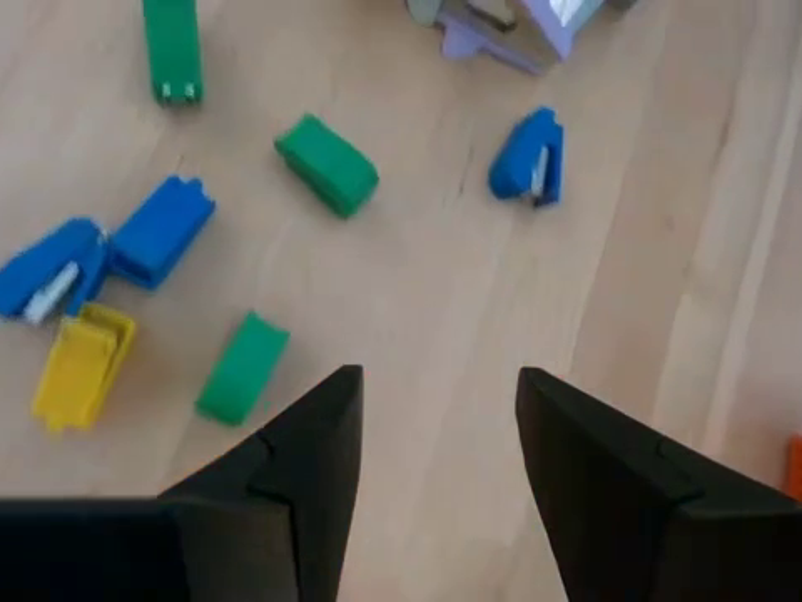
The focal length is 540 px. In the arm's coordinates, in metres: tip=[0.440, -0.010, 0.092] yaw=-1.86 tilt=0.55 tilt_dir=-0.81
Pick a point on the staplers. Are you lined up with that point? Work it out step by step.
Staplers: at (515, 164)
Where the gripper would land: (345, 379)
Error right in the image ~ 0.065 m
Error up in the image ~ 0.086 m
Image right, in the arm's axes = (cos(yaw), sin(yaw)) = (cos(-1.86), sin(-1.86)) = (-0.285, -0.958)
Image up, in the arm's axes = (-sin(yaw), cos(yaw)) = (0.958, -0.285)
Move = error right * image right + error up * image up = 0.065 * (-0.285, -0.958) + 0.086 * (0.958, -0.285) = (0.064, -0.087) m
Goal = tip + move = (0.440, -0.010) + (0.064, -0.087) = (0.504, -0.097) m
Distance to move = sqrt(0.064**2 + (-0.087)**2) = 0.108 m
Lined up (within 0.02 m)? 0.108 >= 0.02, so no
